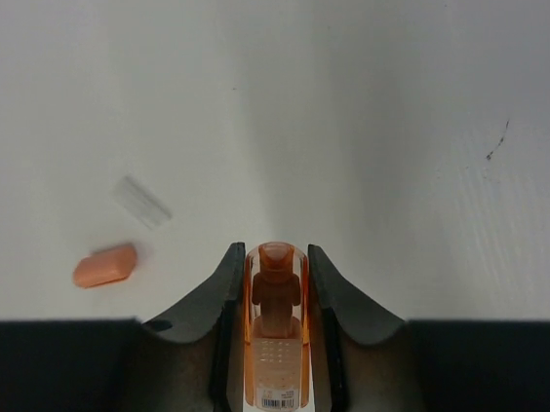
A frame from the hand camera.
- how far apart the orange-capped pen at <276, 324> and the surface at <451, 215>
- 13.8 cm.
- Length of the straight line joining the surface at <308, 155> and the surface at <201, 187>?
- 7.5 cm.
- What depth would a depth sensor at the camera report for the surface at <451, 215>?
- 21.8 cm.
- how far the surface at <188, 278> from the surface at <32, 59>
- 18.9 cm.
- What depth would a depth sensor at the camera report for the orange-capped pen at <276, 324>?
- 13.2 cm.
